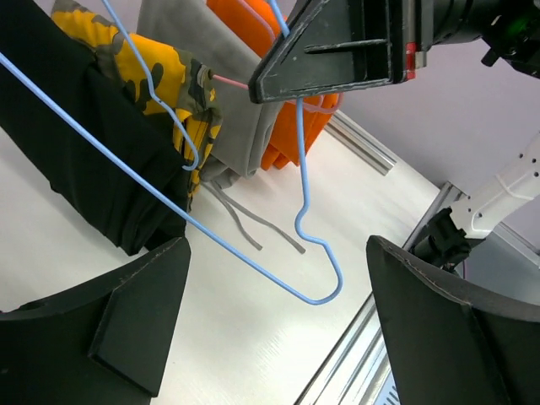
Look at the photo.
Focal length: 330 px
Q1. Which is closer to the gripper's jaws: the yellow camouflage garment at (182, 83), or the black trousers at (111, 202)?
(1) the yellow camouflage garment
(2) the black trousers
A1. 1

